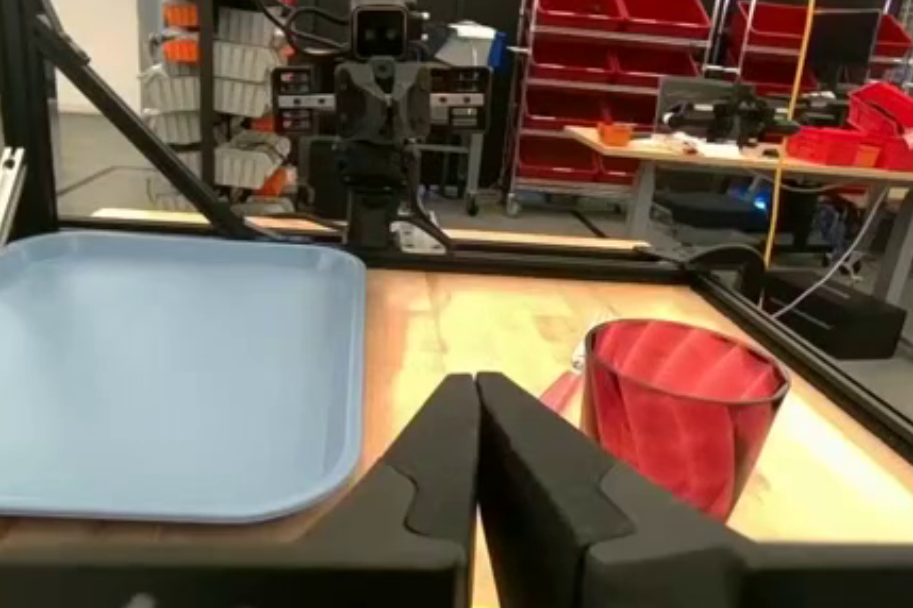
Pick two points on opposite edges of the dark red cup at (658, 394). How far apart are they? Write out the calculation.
Real size ≈ 7.9 cm
Edges: (588, 359), (761, 445)
Size in the image = √((761 - 588)² + (445 - 359)²) = 193 px
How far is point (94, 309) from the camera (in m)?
0.58
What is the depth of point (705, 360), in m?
0.34
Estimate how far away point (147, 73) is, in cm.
262.6
